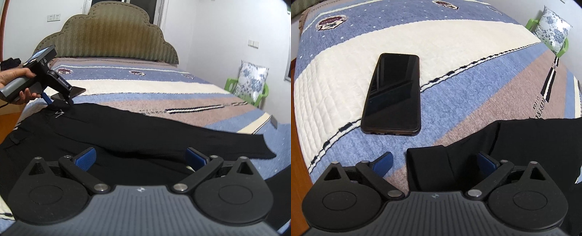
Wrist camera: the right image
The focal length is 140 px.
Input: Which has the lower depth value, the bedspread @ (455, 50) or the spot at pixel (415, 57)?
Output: the spot at pixel (415, 57)
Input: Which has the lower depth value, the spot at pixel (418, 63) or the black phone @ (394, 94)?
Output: the black phone @ (394, 94)
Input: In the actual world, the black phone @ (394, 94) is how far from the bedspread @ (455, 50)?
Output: 18.7 cm
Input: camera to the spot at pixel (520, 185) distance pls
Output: 5.9 cm
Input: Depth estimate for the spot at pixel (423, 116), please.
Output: 18.7 cm
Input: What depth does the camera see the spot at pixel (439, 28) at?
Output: 33.0 cm
